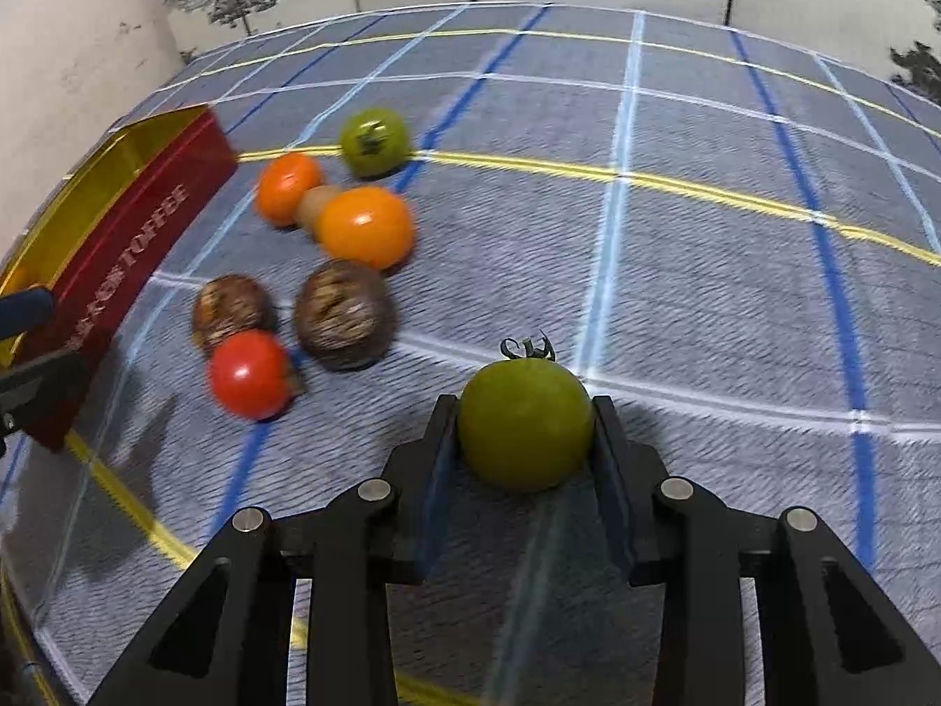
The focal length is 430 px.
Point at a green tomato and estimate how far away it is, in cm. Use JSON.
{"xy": [523, 420], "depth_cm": 9.5}
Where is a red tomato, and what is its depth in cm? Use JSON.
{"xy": [247, 370], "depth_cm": 11.6}
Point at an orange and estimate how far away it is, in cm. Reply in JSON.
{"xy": [364, 224], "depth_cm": 15.1}
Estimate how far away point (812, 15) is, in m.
0.500
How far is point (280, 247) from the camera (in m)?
0.185
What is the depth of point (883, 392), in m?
0.120
